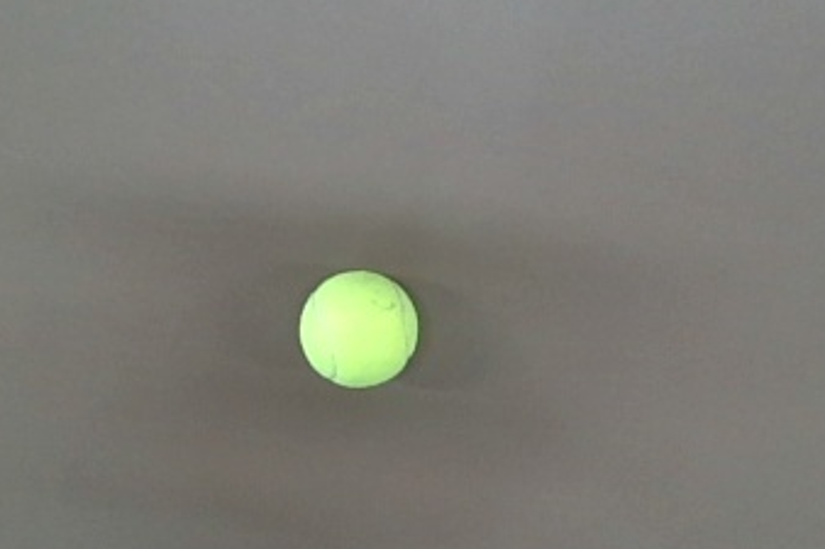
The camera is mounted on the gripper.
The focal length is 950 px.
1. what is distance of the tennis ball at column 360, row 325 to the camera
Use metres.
approximately 0.521 metres
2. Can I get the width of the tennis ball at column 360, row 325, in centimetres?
approximately 6.8 centimetres
